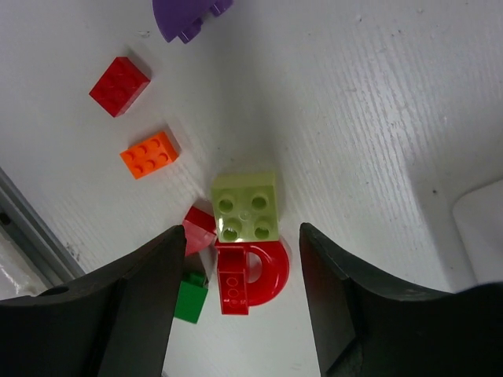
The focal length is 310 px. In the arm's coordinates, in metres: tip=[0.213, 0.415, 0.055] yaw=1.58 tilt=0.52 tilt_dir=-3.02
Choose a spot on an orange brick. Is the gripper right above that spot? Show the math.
Orange brick: at (154, 153)
Where the gripper would land: (243, 224)
Error right in the image ~ -0.046 m
Error up in the image ~ 0.033 m
Image right, in the arm's axes = (cos(yaw), sin(yaw)) = (cos(1.58), sin(1.58)) = (-0.009, 1.000)
Image up, in the arm's axes = (-sin(yaw), cos(yaw)) = (-1.000, -0.009)
Move = error right * image right + error up * image up = -0.046 * (-0.009, 1.000) + 0.033 * (-1.000, -0.009) = (-0.033, -0.046) m
New position = tip + move = (0.213, 0.415) + (-0.033, -0.046) = (0.180, 0.369) m
Distance to move = sqrt((-0.033)**2 + (-0.046)**2) = 0.057 m
Lined up (within 0.02 m)? 0.057 >= 0.02, so no
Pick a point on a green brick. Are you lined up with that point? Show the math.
Green brick: at (244, 198)
Where the gripper would land: (243, 224)
Error right in the image ~ 0.000 m
Error up in the image ~ 0.014 m
Image right, in the arm's axes = (cos(yaw), sin(yaw)) = (cos(1.58), sin(1.58)) = (-0.009, 1.000)
Image up, in the arm's axes = (-sin(yaw), cos(yaw)) = (-1.000, -0.009)
Move = error right * image right + error up * image up = 0.000 * (-0.009, 1.000) + 0.014 * (-1.000, -0.009) = (-0.014, 0.000) m
New position = tip + move = (0.213, 0.415) + (-0.014, 0.000) = (0.199, 0.415) m
Distance to move = sqrt((-0.014)**2 + 0.000**2) = 0.014 m
Lined up (within 0.02 m)? 0.014 < 0.02, so yes
